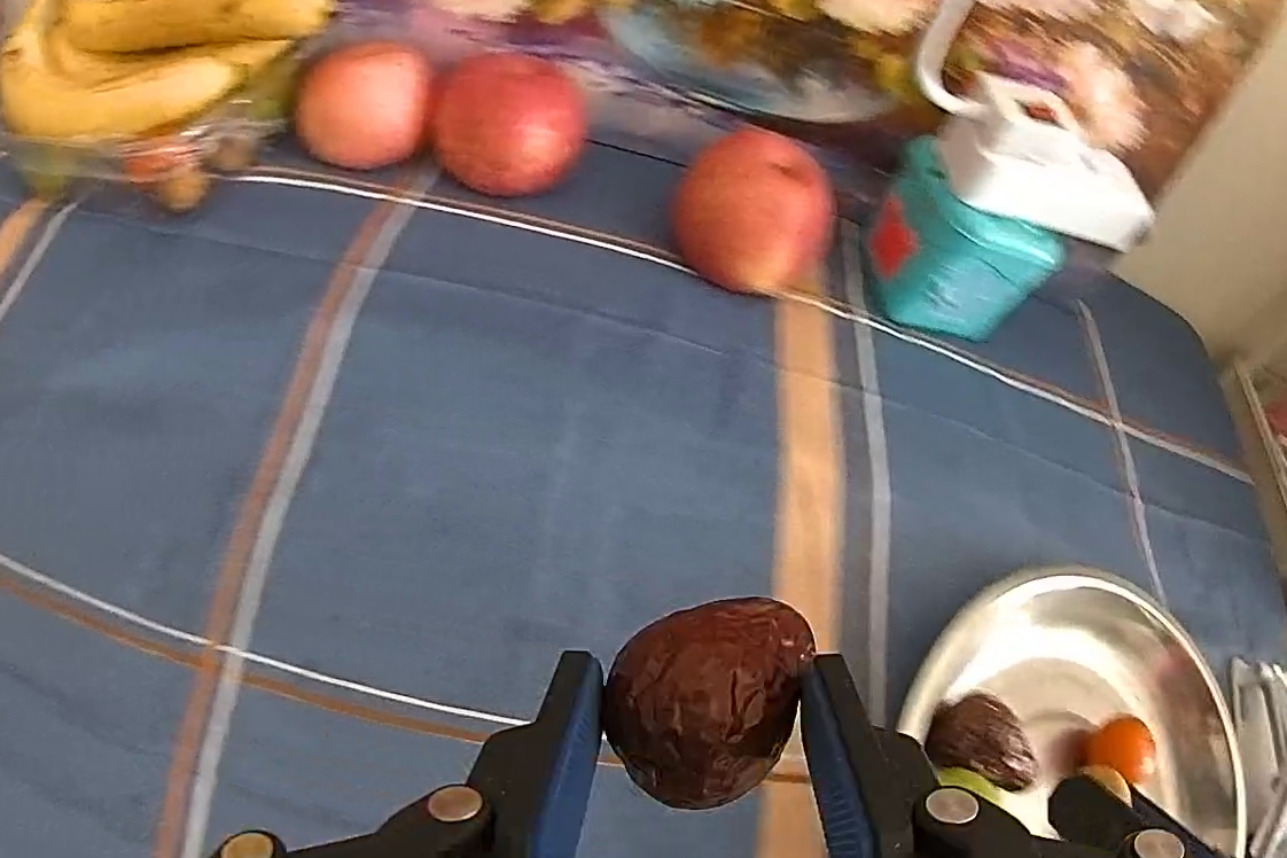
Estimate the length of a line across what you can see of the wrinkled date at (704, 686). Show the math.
True size ≈ 3.9 cm
Edge pixels: (669, 805), (730, 599)
Size in the image = √((730 - 669)² + (805 - 599)²) = 215 px
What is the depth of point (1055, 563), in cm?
32.0
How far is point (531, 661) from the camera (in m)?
0.235
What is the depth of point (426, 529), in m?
0.243
